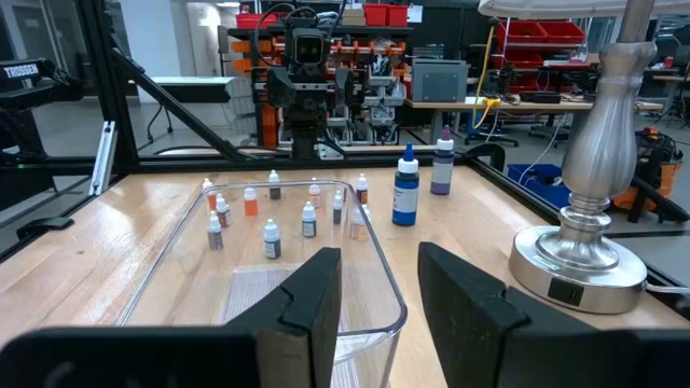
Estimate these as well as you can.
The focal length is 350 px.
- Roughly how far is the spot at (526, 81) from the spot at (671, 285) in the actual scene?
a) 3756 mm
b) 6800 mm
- a
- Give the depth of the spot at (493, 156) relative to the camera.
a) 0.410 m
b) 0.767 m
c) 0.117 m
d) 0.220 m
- b
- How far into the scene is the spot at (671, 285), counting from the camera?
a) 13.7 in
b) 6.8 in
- a
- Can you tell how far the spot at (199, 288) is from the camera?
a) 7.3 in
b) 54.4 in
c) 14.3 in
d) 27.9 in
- c
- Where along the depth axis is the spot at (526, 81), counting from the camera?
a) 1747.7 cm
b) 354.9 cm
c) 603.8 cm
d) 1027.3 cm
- b
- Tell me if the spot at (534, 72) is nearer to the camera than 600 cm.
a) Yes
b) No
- a
